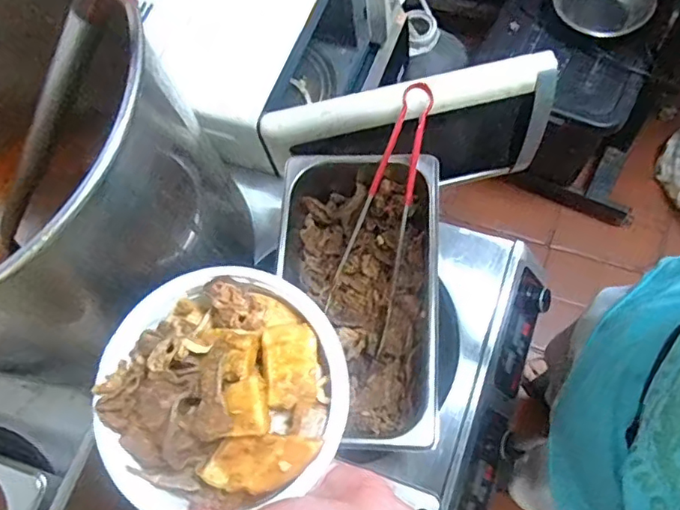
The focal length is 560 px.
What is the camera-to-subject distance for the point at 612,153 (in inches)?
60.83

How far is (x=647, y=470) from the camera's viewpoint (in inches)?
14.14

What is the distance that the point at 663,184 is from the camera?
1.557 metres

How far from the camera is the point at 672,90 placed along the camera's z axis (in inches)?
62.81

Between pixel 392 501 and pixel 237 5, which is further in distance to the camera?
pixel 237 5

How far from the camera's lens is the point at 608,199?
156.2 cm

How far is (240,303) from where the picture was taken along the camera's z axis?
1.268 ft

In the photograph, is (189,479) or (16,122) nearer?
(189,479)

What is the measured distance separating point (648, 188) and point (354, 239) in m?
1.279

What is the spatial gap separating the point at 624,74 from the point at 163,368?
1295 millimetres

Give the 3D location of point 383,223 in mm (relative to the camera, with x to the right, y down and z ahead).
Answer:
(52, -36, 672)

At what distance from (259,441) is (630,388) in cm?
31.2

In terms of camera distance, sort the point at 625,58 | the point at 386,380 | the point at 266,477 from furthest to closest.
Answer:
the point at 625,58 → the point at 386,380 → the point at 266,477

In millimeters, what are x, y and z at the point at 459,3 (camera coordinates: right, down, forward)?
(357, -740, 1697)

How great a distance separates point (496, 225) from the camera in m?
1.593

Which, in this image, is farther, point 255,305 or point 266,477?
point 255,305

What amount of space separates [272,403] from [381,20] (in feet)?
2.576

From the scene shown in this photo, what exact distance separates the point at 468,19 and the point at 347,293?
137.0 cm

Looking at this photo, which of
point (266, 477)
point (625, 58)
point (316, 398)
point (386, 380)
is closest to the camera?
point (266, 477)

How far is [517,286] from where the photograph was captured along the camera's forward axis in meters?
0.681

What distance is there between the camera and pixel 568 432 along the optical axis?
546mm

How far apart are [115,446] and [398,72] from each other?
0.895 m

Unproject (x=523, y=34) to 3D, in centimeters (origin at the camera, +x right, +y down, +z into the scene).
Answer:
(45.0, -53.6, 138.7)
